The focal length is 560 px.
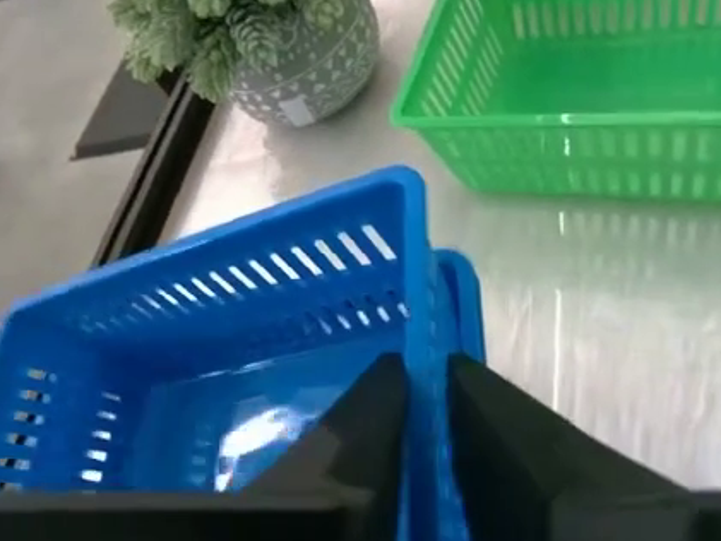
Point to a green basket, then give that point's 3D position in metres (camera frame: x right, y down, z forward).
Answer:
(644,86), at (0.123, -0.079, 0.236)

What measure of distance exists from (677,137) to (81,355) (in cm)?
21.7

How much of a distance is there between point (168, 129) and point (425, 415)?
11.97 inches

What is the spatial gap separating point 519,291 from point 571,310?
21mm

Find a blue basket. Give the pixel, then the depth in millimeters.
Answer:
(218, 360), 202 millimeters

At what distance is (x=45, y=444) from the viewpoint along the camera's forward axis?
19.3 cm

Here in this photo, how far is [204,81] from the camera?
0.813 ft

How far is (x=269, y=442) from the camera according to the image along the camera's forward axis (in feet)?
0.587

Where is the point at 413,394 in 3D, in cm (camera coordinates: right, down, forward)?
(0.9, 2.2, 9.6)

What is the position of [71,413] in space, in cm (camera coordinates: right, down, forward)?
(-10.5, 5.2, 20.2)

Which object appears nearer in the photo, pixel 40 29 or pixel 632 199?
pixel 632 199

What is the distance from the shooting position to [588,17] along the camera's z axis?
25.1 centimetres

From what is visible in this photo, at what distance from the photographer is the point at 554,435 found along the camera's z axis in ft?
0.229

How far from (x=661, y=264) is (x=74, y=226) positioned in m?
2.008

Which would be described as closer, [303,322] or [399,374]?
[399,374]

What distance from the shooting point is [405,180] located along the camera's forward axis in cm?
12.7

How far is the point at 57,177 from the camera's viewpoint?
208.6cm

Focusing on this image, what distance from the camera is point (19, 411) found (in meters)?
0.187

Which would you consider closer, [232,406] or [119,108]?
[232,406]
